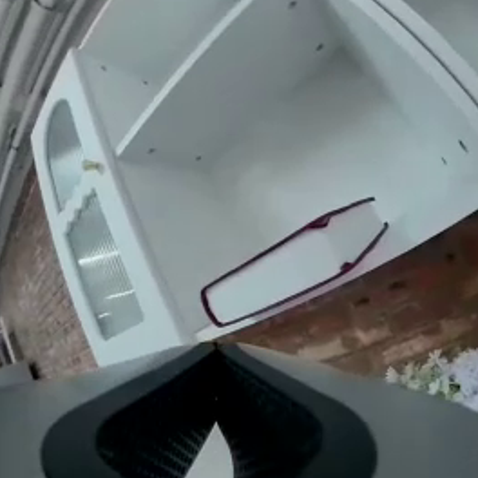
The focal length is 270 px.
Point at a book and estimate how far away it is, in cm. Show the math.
Pixel: (296, 261)
Edge pixels: (280, 241), (312, 292)
Apparent size = sqrt((312 - 280)^2 + (292 - 241)^2) = 60 px
Physical size: about 4.8 cm
Depth = focal length * physical size / apparent size = 270 * 4.8 / 60 = 21.6 cm
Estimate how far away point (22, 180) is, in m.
1.648
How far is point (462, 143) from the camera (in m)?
0.220
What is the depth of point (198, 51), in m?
0.323
